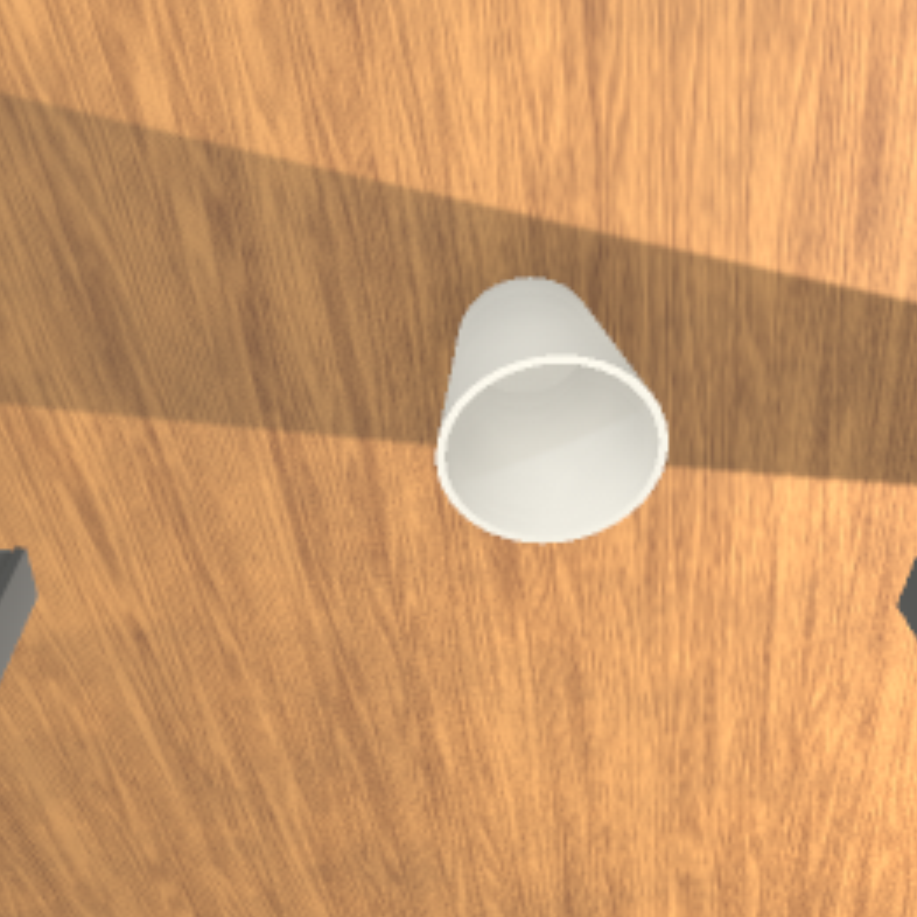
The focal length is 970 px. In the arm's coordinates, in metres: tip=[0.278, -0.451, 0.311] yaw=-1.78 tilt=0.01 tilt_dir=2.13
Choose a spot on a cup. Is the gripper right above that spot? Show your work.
Cup: at (544, 421)
Where the gripper would land: (424, 64)
Error right in the picture ≈ 0.052 m
Error up in the picture ≈ -0.133 m
Picture right, in the arm's axes = (cos(yaw), sin(yaw)) = (cos(-1.78), sin(-1.78)) = (-0.208, -0.978)
Picture up, in the arm's axes = (-sin(yaw), cos(yaw)) = (0.978, -0.208)
Move = error right × picture right + error up × picture up = 0.052 × (-0.208, -0.978) + (-0.133) × (0.978, -0.208) = (-0.141, -0.023) m
Target = tip + move = (0.278, -0.451) + (-0.141, -0.023) = (0.137, -0.474) m
Distance to move = √((-0.141)² + (-0.023)²) = 0.143 m
Lined up (within 0.02 m)? 0.143 ≥ 0.02, so no
